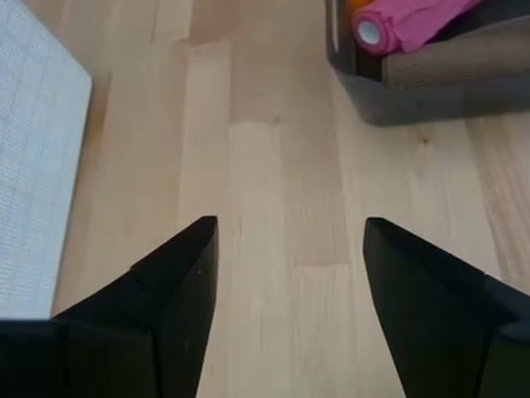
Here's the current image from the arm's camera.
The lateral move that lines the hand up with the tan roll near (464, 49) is 14cm right.
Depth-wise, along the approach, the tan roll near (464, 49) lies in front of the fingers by 22cm.
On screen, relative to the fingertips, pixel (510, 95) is higher.
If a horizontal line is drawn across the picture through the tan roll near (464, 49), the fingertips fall below it.
